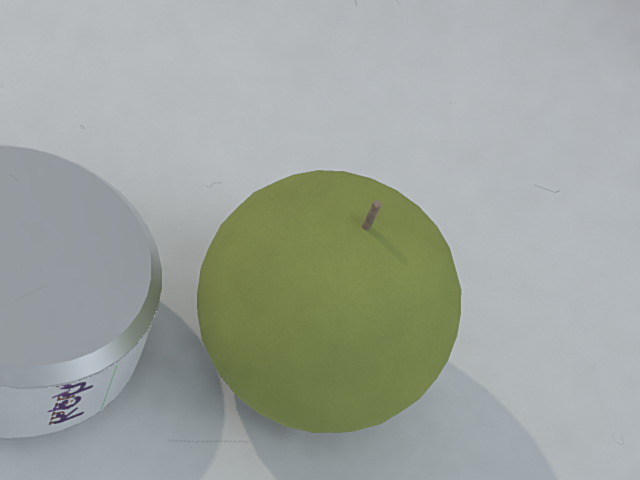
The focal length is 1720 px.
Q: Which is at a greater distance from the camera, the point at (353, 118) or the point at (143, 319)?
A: The point at (353, 118).
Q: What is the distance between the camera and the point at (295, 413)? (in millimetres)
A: About 481 millimetres.
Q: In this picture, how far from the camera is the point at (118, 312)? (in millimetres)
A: About 479 millimetres.
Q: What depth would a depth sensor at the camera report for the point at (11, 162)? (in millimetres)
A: About 501 millimetres.
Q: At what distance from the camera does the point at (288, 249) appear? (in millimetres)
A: About 470 millimetres.
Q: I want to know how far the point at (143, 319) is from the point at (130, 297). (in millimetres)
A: About 7 millimetres.
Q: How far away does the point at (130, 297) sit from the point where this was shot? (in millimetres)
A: About 483 millimetres.
